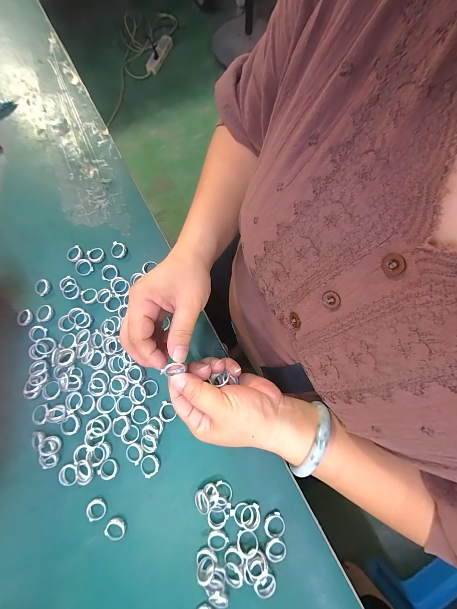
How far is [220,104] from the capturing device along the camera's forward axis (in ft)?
0.89

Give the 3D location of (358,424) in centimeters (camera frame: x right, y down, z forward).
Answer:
(9.7, 9.0, 18.6)

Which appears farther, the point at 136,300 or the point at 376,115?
the point at 136,300

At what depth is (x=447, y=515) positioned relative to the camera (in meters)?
0.18

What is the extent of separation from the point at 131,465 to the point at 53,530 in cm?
10.5

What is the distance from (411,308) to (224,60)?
1.84m

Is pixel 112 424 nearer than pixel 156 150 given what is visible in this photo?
Yes

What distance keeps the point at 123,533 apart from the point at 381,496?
26.1 cm

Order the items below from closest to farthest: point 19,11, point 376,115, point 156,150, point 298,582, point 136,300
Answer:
1. point 376,115
2. point 136,300
3. point 298,582
4. point 19,11
5. point 156,150

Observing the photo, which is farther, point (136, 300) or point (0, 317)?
point (0, 317)

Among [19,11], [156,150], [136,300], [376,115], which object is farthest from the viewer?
[156,150]

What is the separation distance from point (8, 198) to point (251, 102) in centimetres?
34.8

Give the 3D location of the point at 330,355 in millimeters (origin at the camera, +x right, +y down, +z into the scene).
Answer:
(77, 38, 186)

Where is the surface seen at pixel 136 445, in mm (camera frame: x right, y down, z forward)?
(-103, 159, 280)

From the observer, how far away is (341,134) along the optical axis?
151 mm

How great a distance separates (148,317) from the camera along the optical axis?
21.3 centimetres

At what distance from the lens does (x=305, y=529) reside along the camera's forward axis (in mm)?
259

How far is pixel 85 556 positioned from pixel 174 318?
0.28 m

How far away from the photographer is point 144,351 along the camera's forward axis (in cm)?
21.3

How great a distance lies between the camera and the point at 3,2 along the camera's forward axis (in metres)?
0.40

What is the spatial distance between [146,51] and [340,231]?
1789 mm

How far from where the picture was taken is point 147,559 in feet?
0.86

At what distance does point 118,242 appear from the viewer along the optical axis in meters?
0.33
